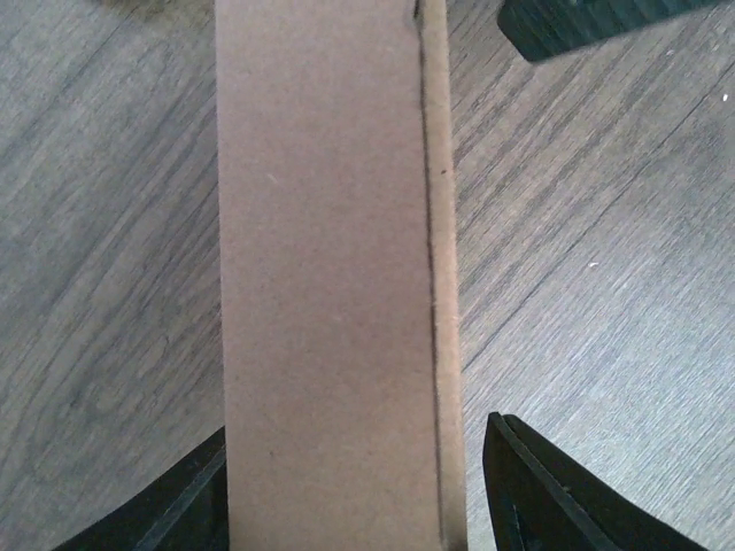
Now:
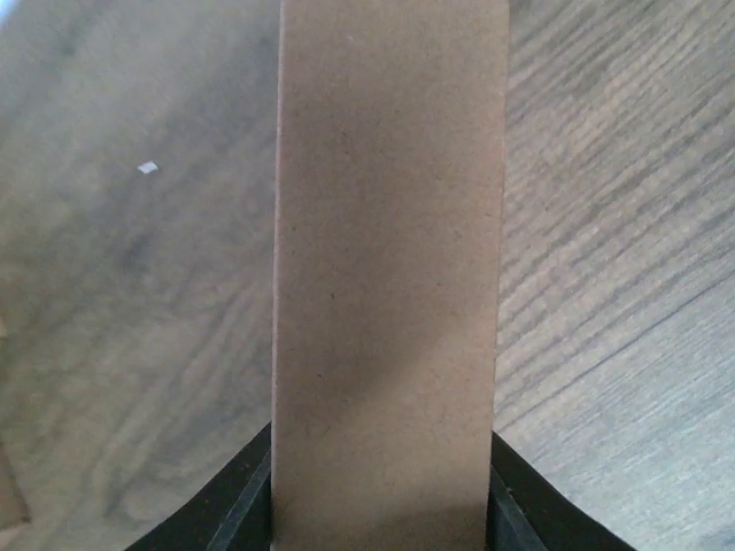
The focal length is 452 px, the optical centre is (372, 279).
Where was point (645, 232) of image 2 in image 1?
[472, 221]
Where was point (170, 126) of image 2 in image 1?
out of view
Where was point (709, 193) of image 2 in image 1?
[529, 167]
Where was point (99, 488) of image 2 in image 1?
out of view
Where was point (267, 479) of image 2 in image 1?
on the gripper
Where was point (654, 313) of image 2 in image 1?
[497, 314]
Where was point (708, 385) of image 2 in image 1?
[564, 384]
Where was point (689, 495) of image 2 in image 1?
hidden
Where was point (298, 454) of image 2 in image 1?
moved
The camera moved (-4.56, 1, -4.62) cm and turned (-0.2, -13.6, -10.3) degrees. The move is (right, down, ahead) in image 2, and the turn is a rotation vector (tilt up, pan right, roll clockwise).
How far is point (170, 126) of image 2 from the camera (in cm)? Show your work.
Same point in image 1: out of view, so can't triangulate
Estimated depth ≈ 32.6 cm
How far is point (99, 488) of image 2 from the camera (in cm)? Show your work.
Same point in image 1: out of view, so can't triangulate
Estimated depth ≈ 32.5 cm
